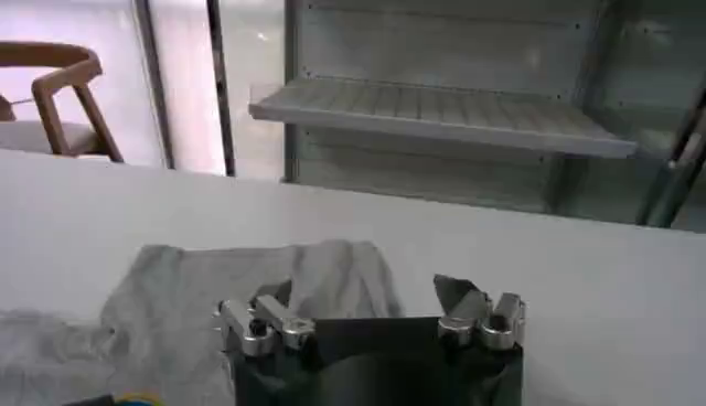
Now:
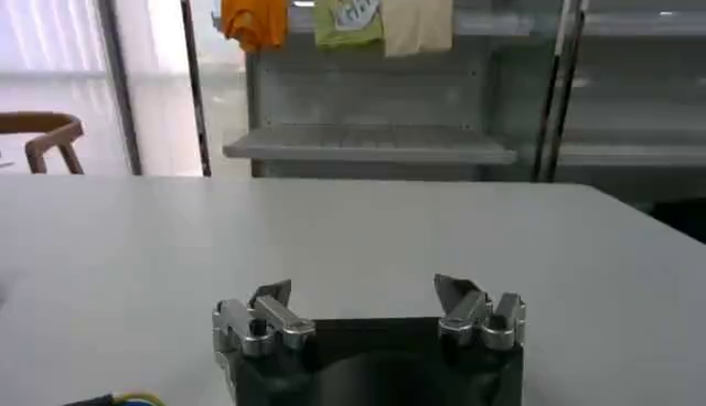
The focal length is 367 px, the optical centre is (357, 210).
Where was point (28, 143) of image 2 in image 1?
[35, 83]
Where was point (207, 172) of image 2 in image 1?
[227, 137]
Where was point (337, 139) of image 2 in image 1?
[390, 104]
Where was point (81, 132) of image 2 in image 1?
[99, 71]
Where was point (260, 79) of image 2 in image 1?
[301, 17]
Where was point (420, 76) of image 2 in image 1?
[505, 26]
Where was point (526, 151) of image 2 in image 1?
[650, 142]
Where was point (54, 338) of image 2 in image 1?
out of view
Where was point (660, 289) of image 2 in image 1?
out of view
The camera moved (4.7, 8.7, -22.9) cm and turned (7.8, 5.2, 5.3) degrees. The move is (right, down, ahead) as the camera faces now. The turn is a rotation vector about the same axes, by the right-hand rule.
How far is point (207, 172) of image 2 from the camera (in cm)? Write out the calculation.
In image 1: (227, 137)
Lens distortion: small
With the camera's turn undone = (227, 137) rotated by (-7.8, -5.2, -5.3) degrees = (186, 200)
Parallax in y = 200 − 172 = 28 px
Pixels from centre = 200 − 210 = -10 px
Depth = (focal length × move down − pixels from centre × move ahead) / parallax = (367 × 8.7 − (-10) × (-22.9)) / 28 = (3192.9 − 229) / 28 = 2963.9 / 28 = 105.9 cm
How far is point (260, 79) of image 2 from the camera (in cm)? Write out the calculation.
In image 1: (301, 17)
Lens distortion: small
With the camera's turn undone = (301, 17) rotated by (-7.8, -5.2, -5.3) degrees = (256, 81)
Parallax in x = 256 − 260 = -4 px, too small to triangulate
Depth ≈ 141.8 cm
